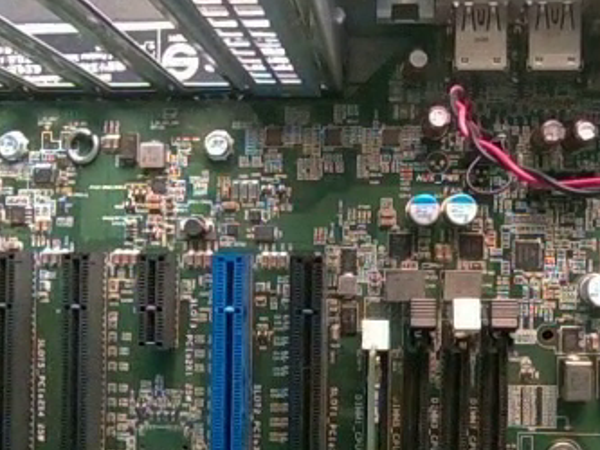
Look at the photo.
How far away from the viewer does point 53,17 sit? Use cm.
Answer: 14.1 cm
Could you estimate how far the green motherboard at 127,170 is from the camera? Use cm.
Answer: 20.0 cm
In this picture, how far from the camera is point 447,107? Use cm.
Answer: 18.9 cm
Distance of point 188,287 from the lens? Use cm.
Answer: 19.6 cm
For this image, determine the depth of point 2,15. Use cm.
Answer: 13.9 cm
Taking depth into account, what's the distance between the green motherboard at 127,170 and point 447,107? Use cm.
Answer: 8.9 cm
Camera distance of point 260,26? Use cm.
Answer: 13.8 cm
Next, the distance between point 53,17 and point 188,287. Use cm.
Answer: 8.1 cm
